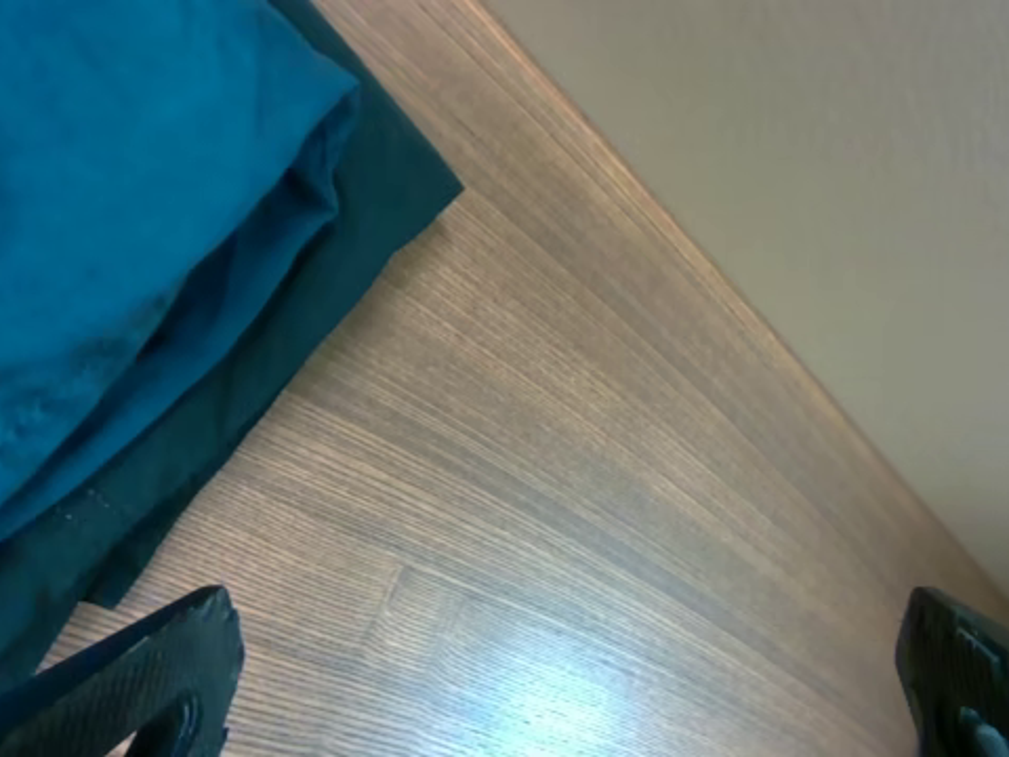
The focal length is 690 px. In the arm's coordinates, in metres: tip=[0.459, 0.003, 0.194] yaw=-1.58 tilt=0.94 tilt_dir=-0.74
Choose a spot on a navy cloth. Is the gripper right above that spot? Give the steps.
Navy cloth: pixel (127, 125)
Where the gripper would land: (182, 551)
Offset right in the picture ~ -0.048 m
Offset up in the picture ~ 0.100 m
Picture right, in the arm's axes = (cos(yaw), sin(yaw)) = (cos(-1.58), sin(-1.58)) = (-0.009, -1.000)
Picture up, in the arm's axes = (-sin(yaw), cos(yaw)) = (1.000, -0.009)
Move = offset right * picture right + offset up * picture up = -0.048 * (-0.009, -1.000) + 0.100 * (1.000, -0.009) = (0.100, 0.047) m
Target = tip + move = (0.459, 0.003) + (0.100, 0.047) = (0.559, 0.050) m
Distance to move = sqrt(0.100**2 + 0.047**2) = 0.110 m
Lined up (within 0.02 m)? 0.110 >= 0.02, so no
